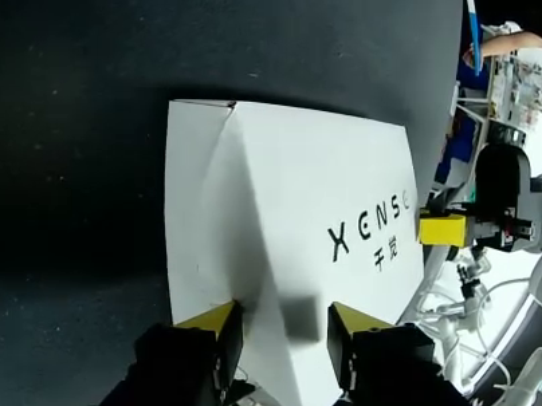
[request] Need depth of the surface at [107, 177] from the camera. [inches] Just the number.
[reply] 4.1
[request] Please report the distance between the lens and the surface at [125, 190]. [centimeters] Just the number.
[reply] 11.3
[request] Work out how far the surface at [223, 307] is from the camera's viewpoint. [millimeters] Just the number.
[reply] 106
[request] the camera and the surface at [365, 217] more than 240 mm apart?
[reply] no
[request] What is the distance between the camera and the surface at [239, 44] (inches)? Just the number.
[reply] 5.0
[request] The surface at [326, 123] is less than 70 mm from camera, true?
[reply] no
